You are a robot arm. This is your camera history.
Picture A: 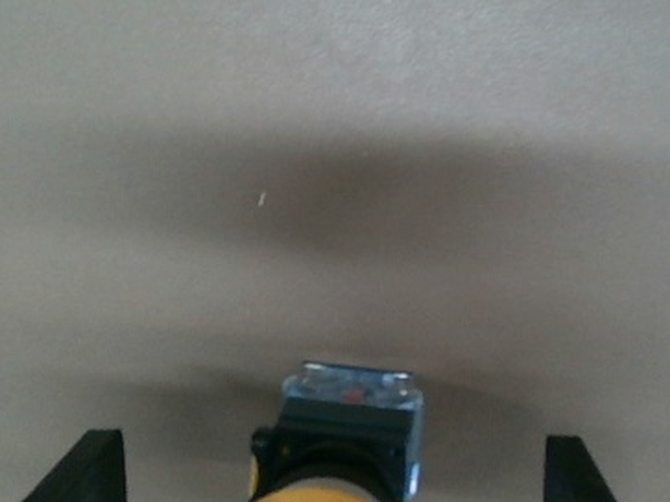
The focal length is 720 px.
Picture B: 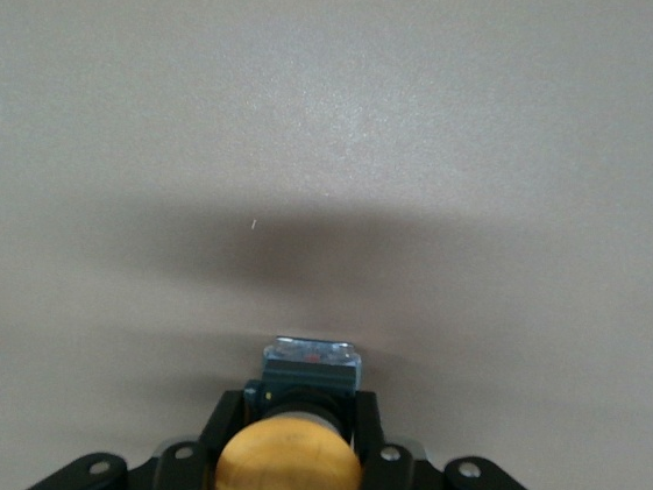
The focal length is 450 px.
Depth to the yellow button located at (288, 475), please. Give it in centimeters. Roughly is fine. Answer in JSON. {"estimate_cm": 11}
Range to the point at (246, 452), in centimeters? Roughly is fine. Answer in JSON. {"estimate_cm": 11}
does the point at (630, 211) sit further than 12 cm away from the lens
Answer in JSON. {"estimate": true}
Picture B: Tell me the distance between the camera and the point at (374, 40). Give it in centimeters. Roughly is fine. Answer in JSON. {"estimate_cm": 17}
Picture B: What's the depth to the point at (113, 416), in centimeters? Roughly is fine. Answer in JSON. {"estimate_cm": 19}
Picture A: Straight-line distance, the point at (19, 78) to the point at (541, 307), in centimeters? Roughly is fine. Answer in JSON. {"estimate_cm": 16}
